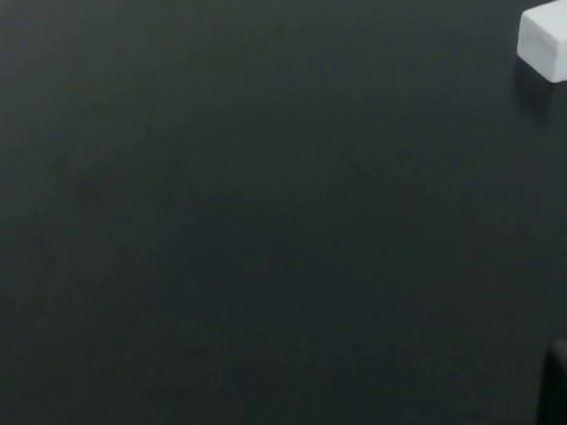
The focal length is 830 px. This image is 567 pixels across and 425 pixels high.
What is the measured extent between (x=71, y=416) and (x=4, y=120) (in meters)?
0.212

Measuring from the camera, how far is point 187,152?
16.44 inches

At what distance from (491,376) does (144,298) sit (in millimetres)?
140

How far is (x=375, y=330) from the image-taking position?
1.042ft

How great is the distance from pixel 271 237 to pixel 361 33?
187 millimetres

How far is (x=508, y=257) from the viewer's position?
0.342 m

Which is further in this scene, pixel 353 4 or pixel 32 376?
pixel 353 4

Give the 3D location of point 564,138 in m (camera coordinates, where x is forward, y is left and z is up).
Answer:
(0.400, -0.135, 0.036)

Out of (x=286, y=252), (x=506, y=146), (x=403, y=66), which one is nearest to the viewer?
(x=286, y=252)

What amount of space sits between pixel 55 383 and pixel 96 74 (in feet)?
0.748

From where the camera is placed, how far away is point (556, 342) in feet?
1.007

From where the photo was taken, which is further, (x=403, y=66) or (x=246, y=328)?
(x=403, y=66)

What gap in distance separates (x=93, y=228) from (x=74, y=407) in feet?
0.324

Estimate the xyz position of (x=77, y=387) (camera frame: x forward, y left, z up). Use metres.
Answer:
(0.309, 0.076, -0.064)

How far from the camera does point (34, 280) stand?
0.355 meters

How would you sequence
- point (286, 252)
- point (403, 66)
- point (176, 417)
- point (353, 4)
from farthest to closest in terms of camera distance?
point (353, 4) → point (403, 66) → point (286, 252) → point (176, 417)

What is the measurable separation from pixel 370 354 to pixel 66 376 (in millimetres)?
114

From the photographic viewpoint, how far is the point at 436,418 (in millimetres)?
285

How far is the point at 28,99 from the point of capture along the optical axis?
1.545 ft

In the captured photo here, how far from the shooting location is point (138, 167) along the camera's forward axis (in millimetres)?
412

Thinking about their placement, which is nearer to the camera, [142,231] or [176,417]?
[176,417]

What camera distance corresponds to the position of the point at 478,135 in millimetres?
408

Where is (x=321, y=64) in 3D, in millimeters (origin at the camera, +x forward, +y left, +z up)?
(474, -22, 85)
